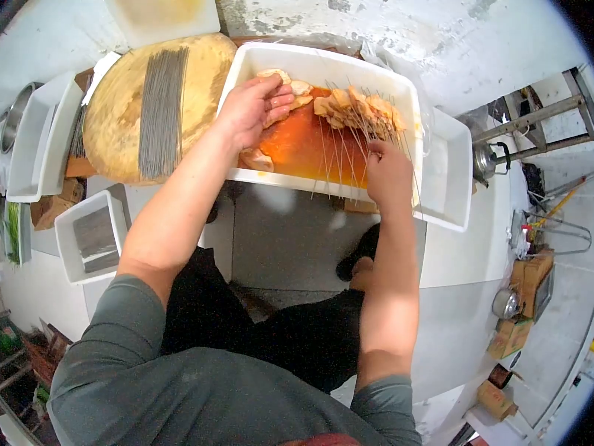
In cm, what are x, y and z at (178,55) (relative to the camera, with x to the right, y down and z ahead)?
(-29.3, -43.0, 40.7)

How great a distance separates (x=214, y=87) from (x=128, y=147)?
0.242 metres

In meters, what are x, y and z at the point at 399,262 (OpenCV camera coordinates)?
(0.145, 0.054, 0.295)

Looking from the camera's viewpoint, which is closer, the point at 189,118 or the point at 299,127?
the point at 189,118

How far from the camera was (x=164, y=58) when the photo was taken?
402 millimetres

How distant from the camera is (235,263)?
785mm

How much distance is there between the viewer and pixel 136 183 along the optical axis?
39.8cm

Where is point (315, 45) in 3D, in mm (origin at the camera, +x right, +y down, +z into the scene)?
(59, -492, 491)

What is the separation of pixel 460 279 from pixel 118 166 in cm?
127.8

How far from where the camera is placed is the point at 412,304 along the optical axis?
0.939 ft

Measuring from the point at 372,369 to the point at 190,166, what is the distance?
375 millimetres

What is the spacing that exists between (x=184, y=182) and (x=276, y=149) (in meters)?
0.284

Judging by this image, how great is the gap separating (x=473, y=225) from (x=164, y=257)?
42.88 inches

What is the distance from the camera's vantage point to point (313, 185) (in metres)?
0.385

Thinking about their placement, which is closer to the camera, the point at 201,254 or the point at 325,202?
the point at 201,254

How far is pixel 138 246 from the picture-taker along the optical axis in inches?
9.25

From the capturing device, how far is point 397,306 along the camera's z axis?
28.6 centimetres

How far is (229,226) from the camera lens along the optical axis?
0.777 metres

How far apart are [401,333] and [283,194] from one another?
613 millimetres

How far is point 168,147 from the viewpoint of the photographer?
0.404 meters
